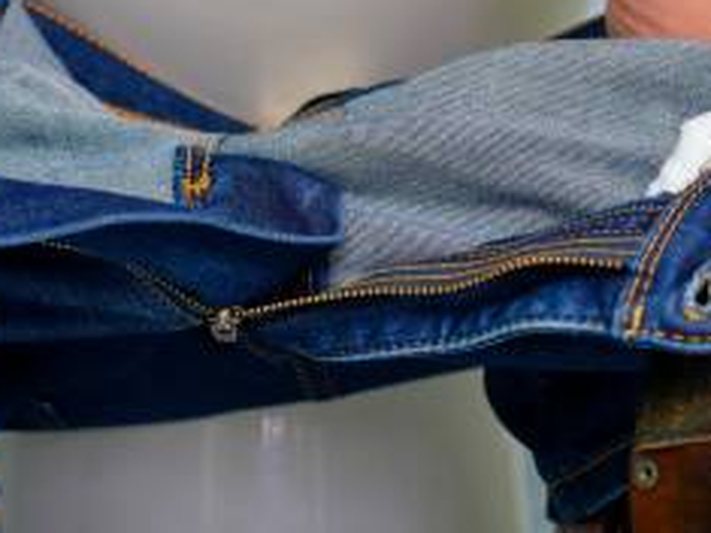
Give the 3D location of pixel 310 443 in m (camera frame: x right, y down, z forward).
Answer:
(-0.02, 0.08, 0.93)

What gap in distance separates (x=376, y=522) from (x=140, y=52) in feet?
0.75

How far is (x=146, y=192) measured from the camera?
726 millimetres

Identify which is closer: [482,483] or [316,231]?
[316,231]

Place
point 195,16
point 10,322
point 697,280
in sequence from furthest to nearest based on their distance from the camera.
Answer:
1. point 195,16
2. point 10,322
3. point 697,280

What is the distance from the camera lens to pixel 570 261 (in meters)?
0.66

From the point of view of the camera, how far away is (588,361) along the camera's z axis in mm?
715

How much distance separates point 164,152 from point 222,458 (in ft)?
0.73

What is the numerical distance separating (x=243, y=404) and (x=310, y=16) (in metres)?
0.17

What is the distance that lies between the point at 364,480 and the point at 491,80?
0.78ft

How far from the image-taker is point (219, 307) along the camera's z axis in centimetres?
75

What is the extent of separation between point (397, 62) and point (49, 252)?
25 centimetres

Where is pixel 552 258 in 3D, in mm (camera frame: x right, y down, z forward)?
(60, -2, 661)

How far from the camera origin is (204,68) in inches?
36.1

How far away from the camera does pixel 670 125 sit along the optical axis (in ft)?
2.38

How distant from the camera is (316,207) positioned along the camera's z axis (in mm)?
760

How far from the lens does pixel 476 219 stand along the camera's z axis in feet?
2.45

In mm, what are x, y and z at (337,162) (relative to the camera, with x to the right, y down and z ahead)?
(-7, -38, 770)

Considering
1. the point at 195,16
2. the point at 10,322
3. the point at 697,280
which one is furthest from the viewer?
the point at 195,16

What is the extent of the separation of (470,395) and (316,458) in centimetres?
9

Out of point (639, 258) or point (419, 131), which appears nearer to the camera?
point (639, 258)

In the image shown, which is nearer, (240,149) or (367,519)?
(240,149)

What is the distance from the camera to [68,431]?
938 mm
